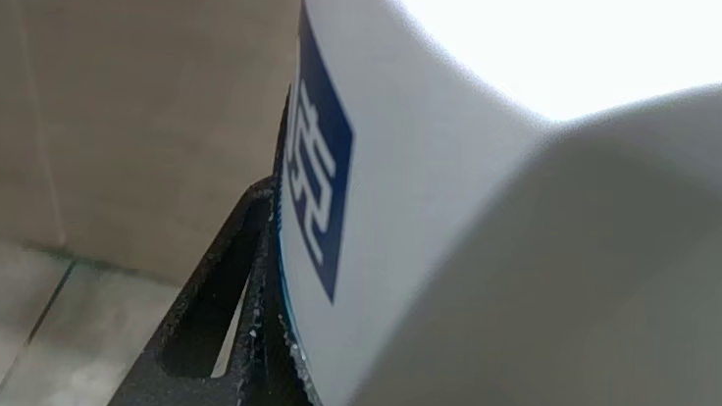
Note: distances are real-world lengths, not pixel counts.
the point at (61, 267) → the point at (177, 84) length	20.6 centimetres
larger camera distance the point at (135, 248) or the point at (177, 84)	The point at (135, 248)
Euclidean distance the point at (135, 65) to the point at (135, 248)	15.7 centimetres
the point at (61, 267) observed depth	45.9 centimetres
nearest pick (the point at (194, 243), the point at (135, 65))	The point at (135, 65)
